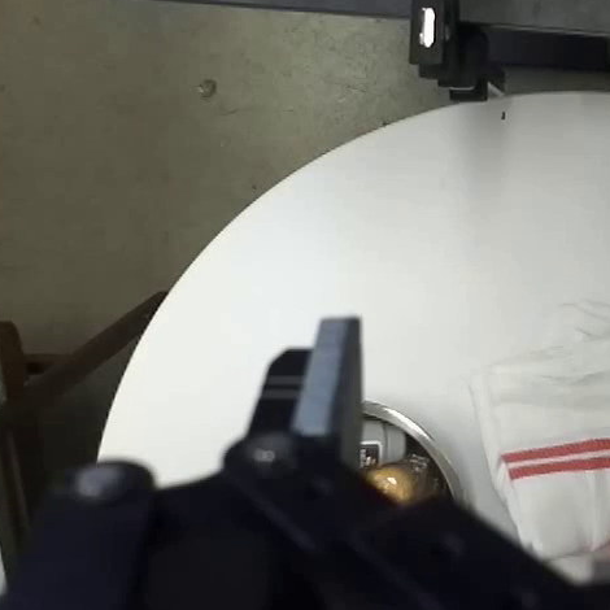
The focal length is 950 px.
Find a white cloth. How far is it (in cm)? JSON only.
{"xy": [562, 401], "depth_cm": 68.0}
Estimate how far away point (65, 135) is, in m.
1.728
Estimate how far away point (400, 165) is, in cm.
72.1
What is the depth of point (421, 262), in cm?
72.1
